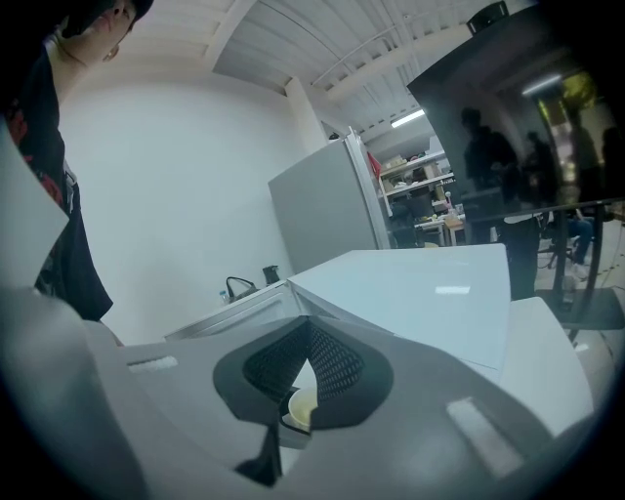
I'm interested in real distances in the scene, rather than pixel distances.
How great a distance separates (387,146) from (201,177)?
358.8 centimetres

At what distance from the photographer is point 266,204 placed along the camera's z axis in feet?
3.08

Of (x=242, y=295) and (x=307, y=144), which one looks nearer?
(x=242, y=295)

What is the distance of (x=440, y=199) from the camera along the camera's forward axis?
84.36 inches

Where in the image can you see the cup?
(301, 408)

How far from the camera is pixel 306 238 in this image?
777mm

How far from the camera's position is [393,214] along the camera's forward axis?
6.846 ft

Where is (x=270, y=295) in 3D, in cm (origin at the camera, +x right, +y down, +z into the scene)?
(-10.7, 13.9, 36.8)

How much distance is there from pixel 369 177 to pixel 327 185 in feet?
0.64

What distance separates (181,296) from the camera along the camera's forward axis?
528 mm

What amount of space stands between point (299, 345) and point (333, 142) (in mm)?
730

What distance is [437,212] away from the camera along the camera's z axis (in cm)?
218.0

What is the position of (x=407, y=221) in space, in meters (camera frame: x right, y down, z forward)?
(1.542, -0.344, 2.107)

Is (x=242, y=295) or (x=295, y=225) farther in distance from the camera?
(x=295, y=225)

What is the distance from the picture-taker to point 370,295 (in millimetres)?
202

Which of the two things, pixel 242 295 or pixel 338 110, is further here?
pixel 338 110

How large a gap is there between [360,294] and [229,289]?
2.099 feet

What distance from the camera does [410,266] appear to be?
0.25 metres
